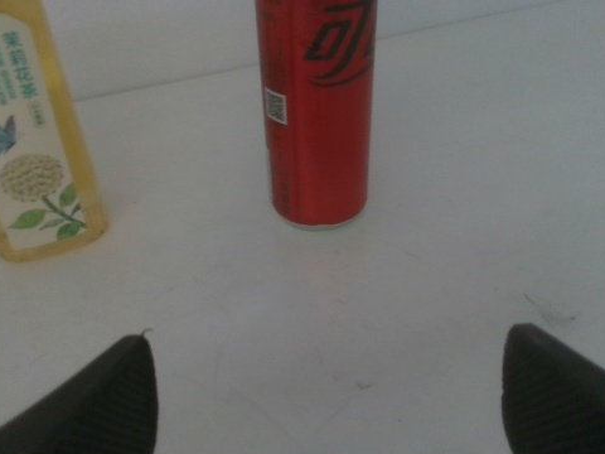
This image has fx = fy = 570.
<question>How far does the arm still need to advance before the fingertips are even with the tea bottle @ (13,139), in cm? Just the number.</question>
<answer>15.9</answer>
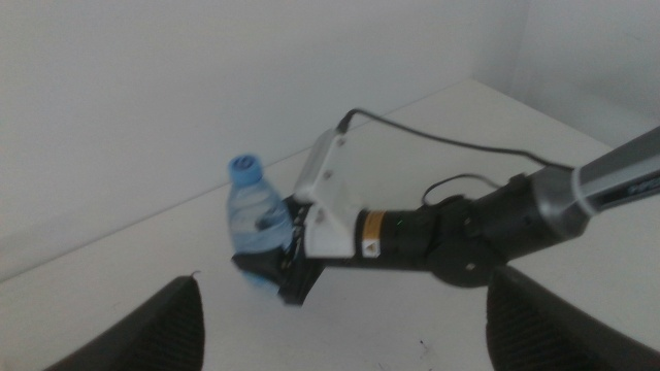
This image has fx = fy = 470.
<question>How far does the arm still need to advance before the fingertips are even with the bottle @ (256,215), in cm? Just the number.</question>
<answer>29.7</answer>
